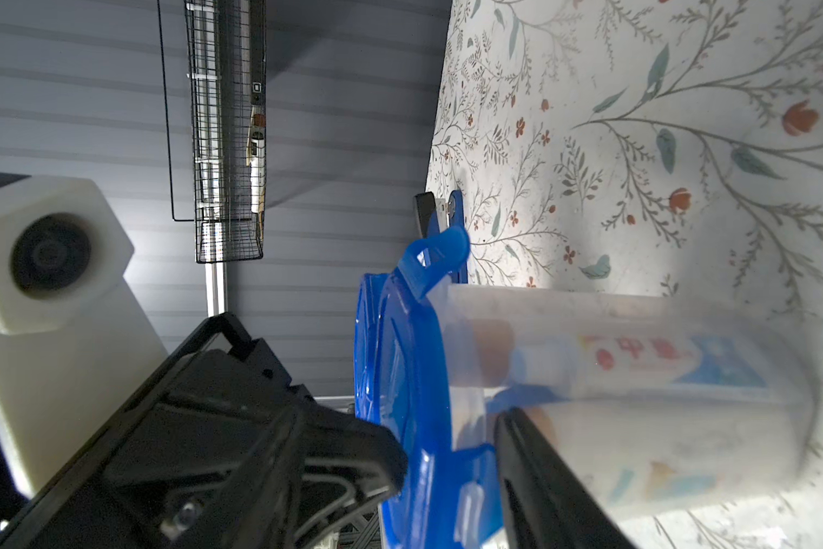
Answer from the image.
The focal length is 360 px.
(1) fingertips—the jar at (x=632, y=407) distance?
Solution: 7.4 centimetres
